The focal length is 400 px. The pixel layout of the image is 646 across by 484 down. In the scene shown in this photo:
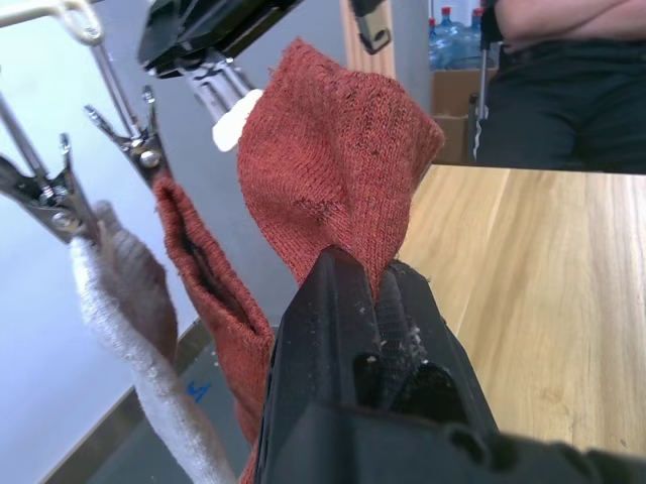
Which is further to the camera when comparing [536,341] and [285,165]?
[536,341]

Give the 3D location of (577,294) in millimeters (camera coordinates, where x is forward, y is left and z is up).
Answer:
(300, -192, -40)

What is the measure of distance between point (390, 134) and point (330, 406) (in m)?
0.058

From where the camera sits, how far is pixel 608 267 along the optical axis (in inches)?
12.10

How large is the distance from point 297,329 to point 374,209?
0.033m

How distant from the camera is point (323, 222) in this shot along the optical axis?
9.6 cm

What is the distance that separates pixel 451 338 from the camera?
0.069 m

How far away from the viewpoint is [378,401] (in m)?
0.061

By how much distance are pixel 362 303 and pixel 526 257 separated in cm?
33.1

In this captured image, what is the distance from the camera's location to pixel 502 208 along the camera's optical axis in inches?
16.28

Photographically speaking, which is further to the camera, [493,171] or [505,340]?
[493,171]

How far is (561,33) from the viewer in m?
0.862

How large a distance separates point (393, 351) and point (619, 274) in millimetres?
314

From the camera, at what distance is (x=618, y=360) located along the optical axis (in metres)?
0.252

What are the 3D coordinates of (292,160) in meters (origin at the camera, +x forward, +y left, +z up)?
(0.103, 0.008, 0.021)

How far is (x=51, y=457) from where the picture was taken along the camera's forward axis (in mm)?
792

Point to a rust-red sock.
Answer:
(206,292)

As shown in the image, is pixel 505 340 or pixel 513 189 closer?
pixel 505 340
